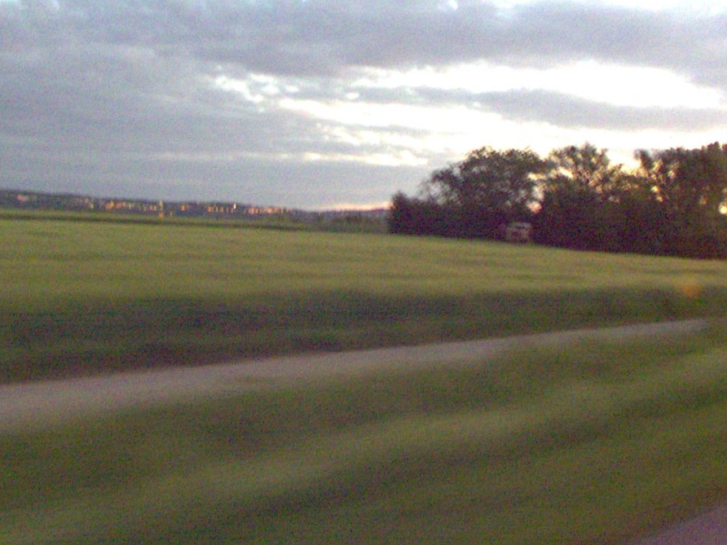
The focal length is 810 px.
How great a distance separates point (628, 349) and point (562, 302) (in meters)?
7.03

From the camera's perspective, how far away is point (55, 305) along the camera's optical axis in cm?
1290

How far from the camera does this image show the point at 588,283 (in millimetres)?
24064

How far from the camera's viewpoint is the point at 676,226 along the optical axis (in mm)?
72125

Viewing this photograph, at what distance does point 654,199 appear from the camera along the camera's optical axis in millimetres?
73447

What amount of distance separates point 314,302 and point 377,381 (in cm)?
671

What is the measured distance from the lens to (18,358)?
11.1 metres

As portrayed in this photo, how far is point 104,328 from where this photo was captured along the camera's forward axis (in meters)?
13.0

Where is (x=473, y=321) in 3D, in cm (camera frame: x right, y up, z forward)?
(239, -101, 1780)

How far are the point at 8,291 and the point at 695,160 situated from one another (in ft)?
229

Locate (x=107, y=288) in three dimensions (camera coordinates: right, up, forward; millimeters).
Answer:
(-4682, -286, 14641)

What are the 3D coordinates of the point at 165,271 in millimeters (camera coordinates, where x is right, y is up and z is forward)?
(-4648, 25, 18853)

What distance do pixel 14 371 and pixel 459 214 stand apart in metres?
68.4

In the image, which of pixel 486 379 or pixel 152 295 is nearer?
pixel 486 379

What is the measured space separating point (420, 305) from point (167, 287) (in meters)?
5.51

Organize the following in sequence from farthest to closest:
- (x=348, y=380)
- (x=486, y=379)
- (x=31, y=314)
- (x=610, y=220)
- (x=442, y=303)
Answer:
1. (x=610, y=220)
2. (x=442, y=303)
3. (x=31, y=314)
4. (x=486, y=379)
5. (x=348, y=380)

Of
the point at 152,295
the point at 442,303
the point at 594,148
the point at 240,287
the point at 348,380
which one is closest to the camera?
the point at 348,380

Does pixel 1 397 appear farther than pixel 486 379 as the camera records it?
No

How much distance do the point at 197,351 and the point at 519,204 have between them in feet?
223

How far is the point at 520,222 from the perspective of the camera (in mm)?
72131

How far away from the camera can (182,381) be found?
11.4 meters

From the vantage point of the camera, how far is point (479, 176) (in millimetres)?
76553

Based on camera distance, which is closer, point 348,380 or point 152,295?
point 348,380
